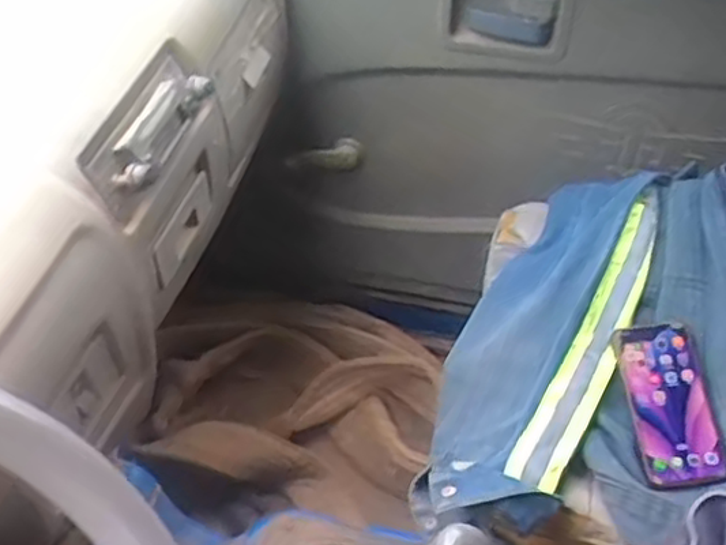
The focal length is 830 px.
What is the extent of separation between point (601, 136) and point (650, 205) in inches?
5.73

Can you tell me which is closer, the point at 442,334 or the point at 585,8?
the point at 585,8

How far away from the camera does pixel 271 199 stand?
45.89 inches

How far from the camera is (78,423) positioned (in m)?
0.597

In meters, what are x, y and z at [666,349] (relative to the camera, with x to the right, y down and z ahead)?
(0.290, 0.073, 0.792)

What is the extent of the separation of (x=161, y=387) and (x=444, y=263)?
17.64 inches

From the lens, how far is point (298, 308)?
1283 mm

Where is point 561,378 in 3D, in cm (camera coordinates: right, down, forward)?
(19.1, 10.1, 79.8)

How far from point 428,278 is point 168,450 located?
1.431 ft

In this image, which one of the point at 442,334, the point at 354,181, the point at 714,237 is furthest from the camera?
the point at 442,334

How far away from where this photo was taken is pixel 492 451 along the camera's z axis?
77.6 centimetres

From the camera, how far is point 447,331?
1.279 metres

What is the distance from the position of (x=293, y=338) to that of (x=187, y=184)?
51.6cm

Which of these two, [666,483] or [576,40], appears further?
[576,40]

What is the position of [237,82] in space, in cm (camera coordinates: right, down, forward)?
(-12.4, -18.7, 83.0)

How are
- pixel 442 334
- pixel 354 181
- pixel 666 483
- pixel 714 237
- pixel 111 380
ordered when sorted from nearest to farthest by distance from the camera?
pixel 111 380 < pixel 666 483 < pixel 714 237 < pixel 354 181 < pixel 442 334

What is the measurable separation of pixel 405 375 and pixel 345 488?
0.592 feet

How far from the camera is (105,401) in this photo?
2.051 ft

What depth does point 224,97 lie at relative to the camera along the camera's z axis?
31.72 inches

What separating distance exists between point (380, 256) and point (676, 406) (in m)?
0.534

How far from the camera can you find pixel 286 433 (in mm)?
1211

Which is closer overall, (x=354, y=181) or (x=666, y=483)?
(x=666, y=483)

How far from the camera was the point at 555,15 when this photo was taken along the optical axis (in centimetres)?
85.8
